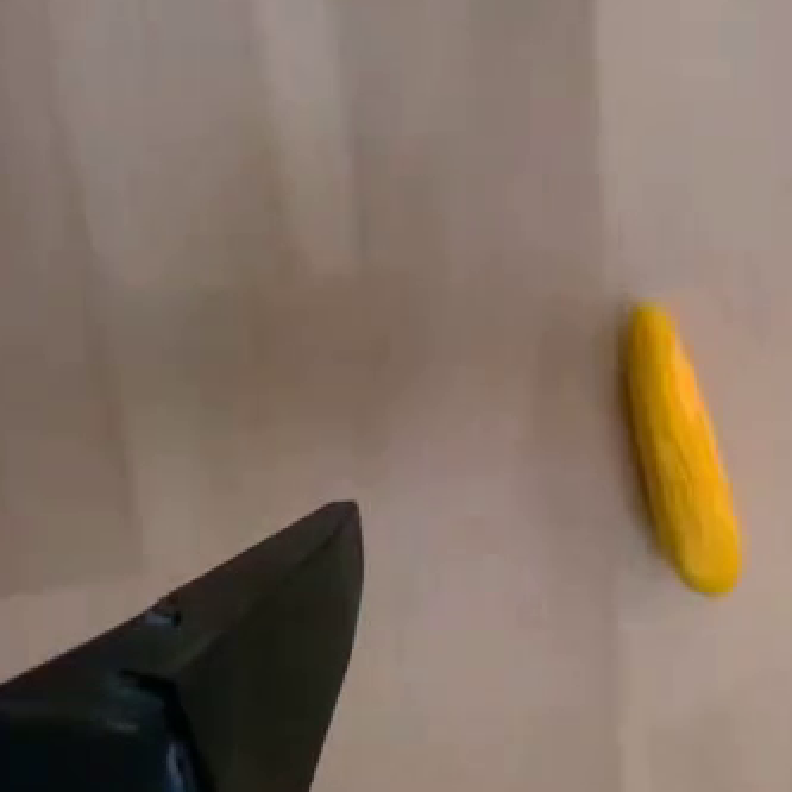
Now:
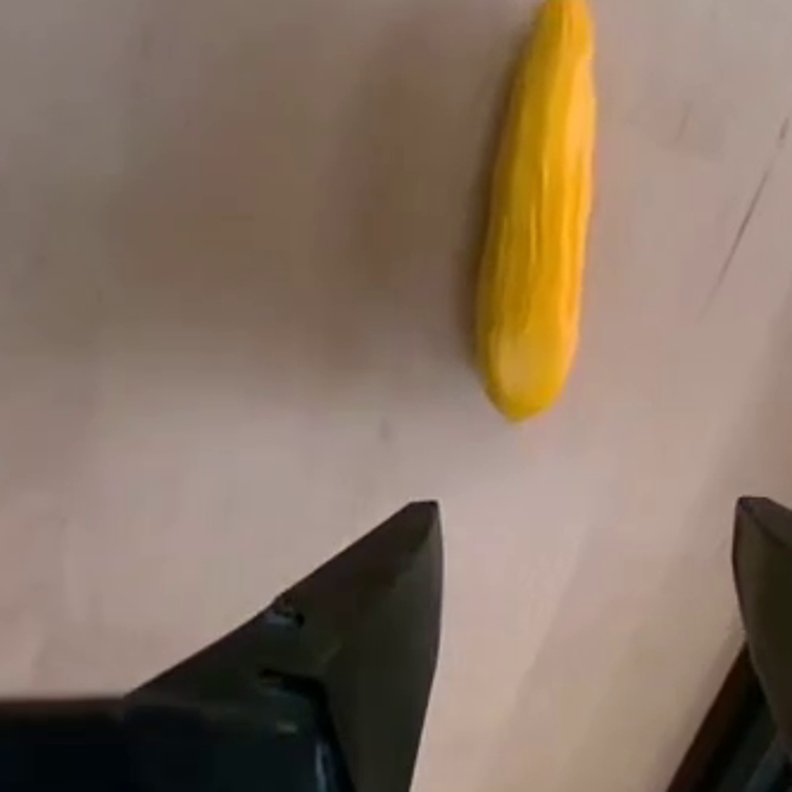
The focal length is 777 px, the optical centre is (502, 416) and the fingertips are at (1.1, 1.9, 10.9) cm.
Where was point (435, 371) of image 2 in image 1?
[643, 581]
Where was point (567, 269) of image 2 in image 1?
[718, 491]
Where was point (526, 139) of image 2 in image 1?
[657, 422]
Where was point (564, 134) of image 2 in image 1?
[682, 407]
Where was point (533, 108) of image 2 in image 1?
[654, 401]
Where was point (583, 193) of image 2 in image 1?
[709, 438]
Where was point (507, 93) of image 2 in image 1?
[627, 388]
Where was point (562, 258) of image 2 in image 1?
[712, 485]
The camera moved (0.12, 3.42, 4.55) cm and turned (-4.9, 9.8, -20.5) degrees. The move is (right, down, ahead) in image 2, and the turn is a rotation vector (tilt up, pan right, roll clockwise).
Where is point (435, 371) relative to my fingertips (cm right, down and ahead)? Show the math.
Same point in image 1: (643, 581)
Lens distortion: small
With the camera's turn undone = (643, 581) rotated by (4.9, -9.8, 20.5) degrees = (457, 527)
Parallax in y = 527 - 371 = 156 px
Pixels from centre = 527 - 416 = 111 px
Depth = (focal length * move down - pixels from centre * move ahead) / parallax = (777 * 3.42 - 111 * 4.55) / 156 = (2657.34 - 505.05) / 156 = 2152.29 / 156 = 13.8 cm
Right of the camera = (x - centre x) * depth / focal length = (435 - 502) * 13.8 / 777 = -1.2 cm
Down from the camera = (y - centre y) * depth / focal length = (371 - 416) * 13.8 / 777 = -0.8 cm
Offset = (right, down, depth) - fingertips = (-1.2, -0.8, 13.8) - (1.1, 1.9, 10.9) = (-2.3, -2.7, 2.9) cm
Would closing now pinch that exact spot? no
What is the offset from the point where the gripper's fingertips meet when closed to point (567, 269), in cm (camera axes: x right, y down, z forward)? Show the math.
Same point in image 1: (718, 491)
Lens distortion: small
With the camera's turn undone = (718, 491) rotated by (4.9, -9.8, 20.5) degrees = (555, 470)
Parallax in y = 470 - 269 = 201 px
Pixels from centre = 470 - 416 = 54 px
Depth = (focal length * move down - pixels from centre * move ahead) / parallax = (777 * 3.42 - 54 * 4.55) / 201 = (2657.34 - 245.7) / 201 = 2411.64 / 201 = 12.0 cm
Right of the camera = (x - centre x) * depth / focal length = (567 - 502) * 12.0 / 777 = 1.0 cm
Down from the camera = (y - centre y) * depth / focal length = (269 - 416) * 12.0 / 777 = -2.3 cm
Offset = (right, down, depth) - fingertips = (1.0, -2.3, 12.0) - (1.1, 1.9, 10.9) = (-0.1, -4.2, 1.1) cm
Would closing now pinch that exact spot? no
